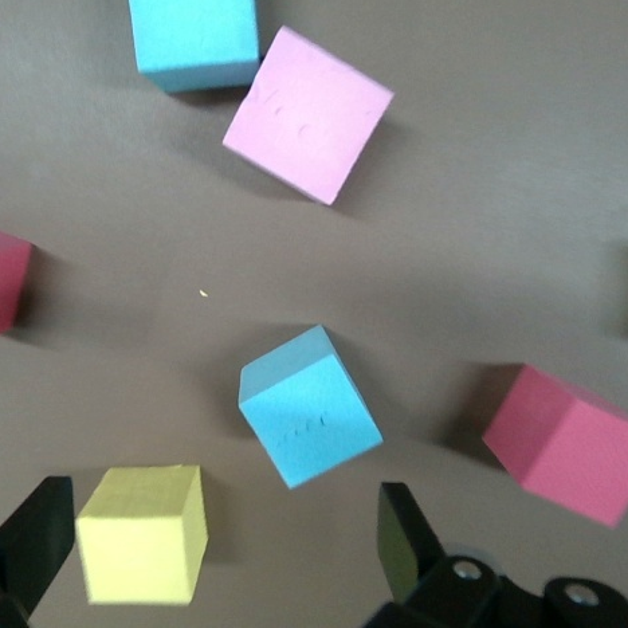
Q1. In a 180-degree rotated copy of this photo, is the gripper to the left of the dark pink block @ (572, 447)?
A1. No

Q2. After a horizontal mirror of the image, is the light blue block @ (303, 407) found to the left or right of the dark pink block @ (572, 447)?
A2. Right

